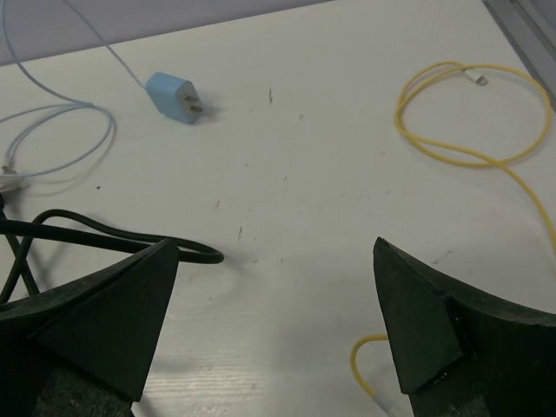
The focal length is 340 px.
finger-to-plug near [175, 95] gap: 234 mm.
